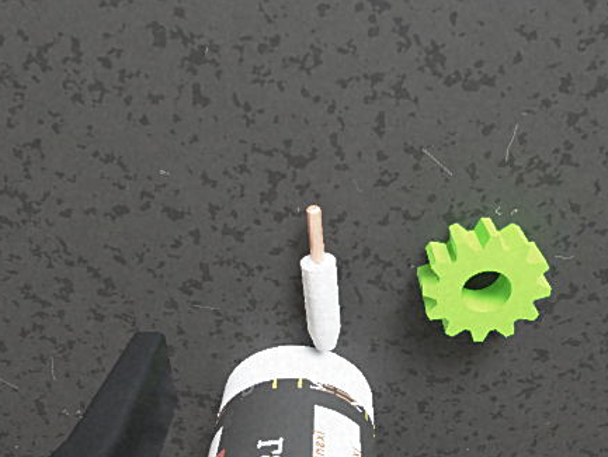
**how far apart the plug at pixel 320,287 and the gear at pixel 492,298
A) 5.3 centimetres B) 19.0 centimetres C) 35.9 centimetres D) 10.0 centimetres**
A) 5.3 centimetres

**Give the depth of the plug at pixel 320,287 relative to the camera.
A) 2.6 centimetres B) 8.7 centimetres C) 4.8 centimetres D) 16.0 centimetres**
D) 16.0 centimetres

**the gear at pixel 492,298 further than 10 centimetres from cam
A) No B) Yes**
B) Yes

